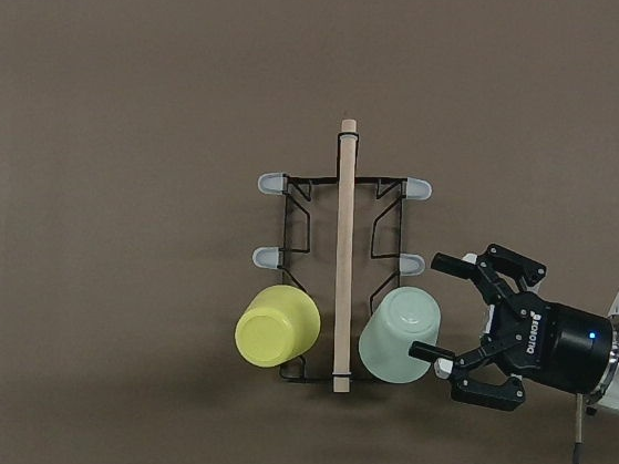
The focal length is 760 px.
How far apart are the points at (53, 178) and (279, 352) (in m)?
0.37
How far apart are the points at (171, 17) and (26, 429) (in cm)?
49.9
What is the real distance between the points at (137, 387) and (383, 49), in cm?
47.9
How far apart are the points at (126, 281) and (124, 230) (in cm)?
5.9
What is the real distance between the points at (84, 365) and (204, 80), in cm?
35.4
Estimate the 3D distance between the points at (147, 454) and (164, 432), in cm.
3.0
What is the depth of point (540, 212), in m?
0.87
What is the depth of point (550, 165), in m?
0.88
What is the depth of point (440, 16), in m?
0.89
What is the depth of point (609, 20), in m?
0.89
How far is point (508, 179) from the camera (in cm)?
87.4
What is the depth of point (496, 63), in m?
0.89
